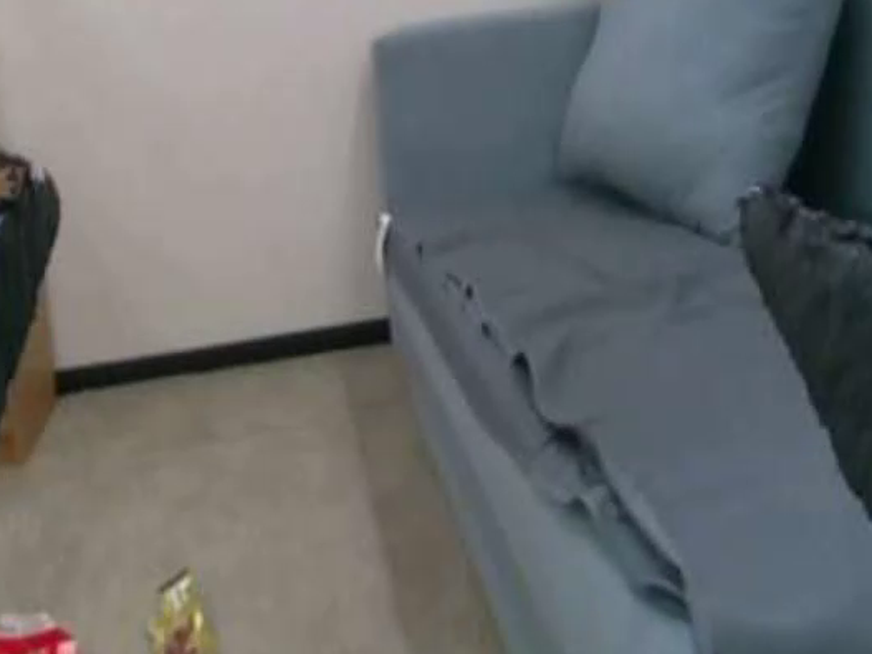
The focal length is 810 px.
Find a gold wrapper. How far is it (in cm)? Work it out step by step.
Pixel: (182, 639)
Endpoints: (149, 643), (214, 630)
Span in the image = √((214 - 149)² + (643 - 630)²) = 66 px
Actual span ≈ 8.8 cm
Depth = focal length × actual span / span in the image = 810 × 8.8 / 66 = 108.0 cm
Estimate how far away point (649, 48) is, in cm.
139.5
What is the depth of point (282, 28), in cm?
189.5
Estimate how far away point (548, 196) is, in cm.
157.9
